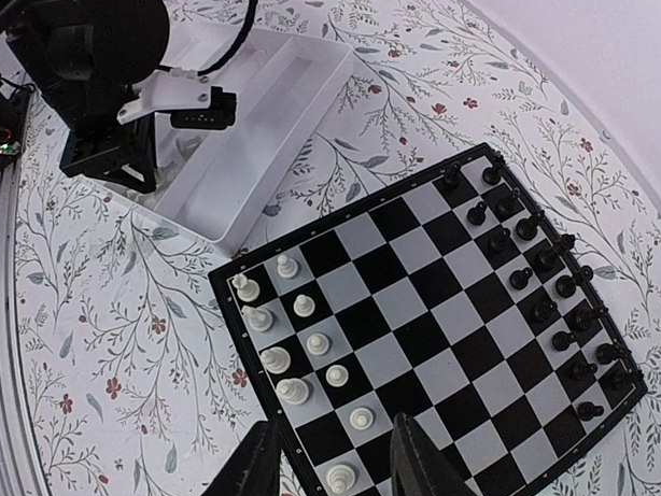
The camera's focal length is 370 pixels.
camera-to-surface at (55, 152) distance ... 39.2 centimetres
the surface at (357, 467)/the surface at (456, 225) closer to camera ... The surface at (357, 467)
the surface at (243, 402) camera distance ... 26.2 centimetres
